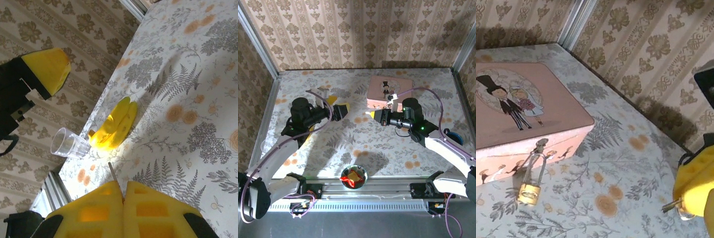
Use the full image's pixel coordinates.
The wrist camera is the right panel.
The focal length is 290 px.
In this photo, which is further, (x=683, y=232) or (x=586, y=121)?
(x=683, y=232)

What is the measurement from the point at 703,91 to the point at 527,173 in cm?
26.4

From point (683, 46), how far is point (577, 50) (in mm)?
333

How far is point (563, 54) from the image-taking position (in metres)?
0.852

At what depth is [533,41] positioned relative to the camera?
0.817 meters

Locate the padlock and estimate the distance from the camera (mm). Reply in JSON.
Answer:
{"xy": [531, 191], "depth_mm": 404}

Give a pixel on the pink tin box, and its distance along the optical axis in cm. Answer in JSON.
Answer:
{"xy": [495, 103], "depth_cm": 40.3}

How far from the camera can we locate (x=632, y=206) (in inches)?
20.42

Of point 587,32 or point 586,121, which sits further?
point 587,32

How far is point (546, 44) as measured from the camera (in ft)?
2.870

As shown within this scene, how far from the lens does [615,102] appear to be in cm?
77.7

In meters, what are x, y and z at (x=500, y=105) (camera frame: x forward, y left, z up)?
(0.406, 0.138, 0.020)

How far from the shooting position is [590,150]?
57.6 cm

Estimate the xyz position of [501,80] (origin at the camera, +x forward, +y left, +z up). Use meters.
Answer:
(0.452, 0.153, 0.064)

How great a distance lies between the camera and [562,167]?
502 millimetres

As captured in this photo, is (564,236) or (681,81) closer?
(564,236)

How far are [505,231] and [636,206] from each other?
0.802ft

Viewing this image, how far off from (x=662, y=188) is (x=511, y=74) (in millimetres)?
369

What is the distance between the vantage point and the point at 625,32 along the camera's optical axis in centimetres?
82.8
